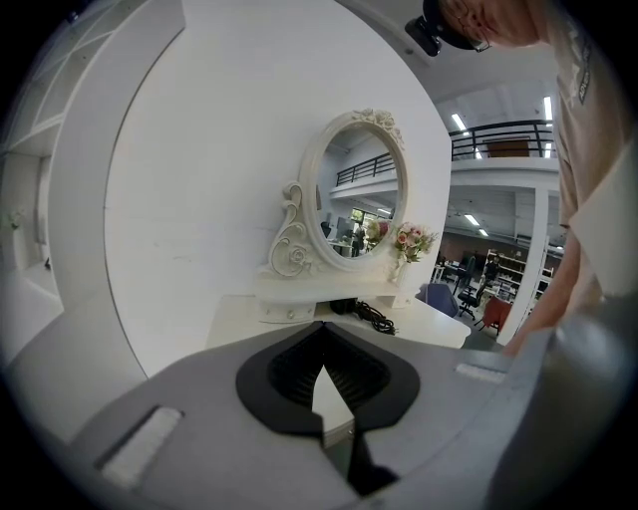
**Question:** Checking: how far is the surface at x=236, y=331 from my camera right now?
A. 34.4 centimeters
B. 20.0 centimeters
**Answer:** A. 34.4 centimeters

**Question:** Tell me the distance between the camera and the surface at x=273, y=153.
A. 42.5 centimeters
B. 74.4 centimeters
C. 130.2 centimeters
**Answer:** A. 42.5 centimeters

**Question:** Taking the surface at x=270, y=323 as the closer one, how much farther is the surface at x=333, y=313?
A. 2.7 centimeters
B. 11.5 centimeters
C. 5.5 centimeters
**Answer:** B. 11.5 centimeters

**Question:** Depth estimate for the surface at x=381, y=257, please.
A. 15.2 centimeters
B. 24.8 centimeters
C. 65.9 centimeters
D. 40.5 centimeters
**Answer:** C. 65.9 centimeters

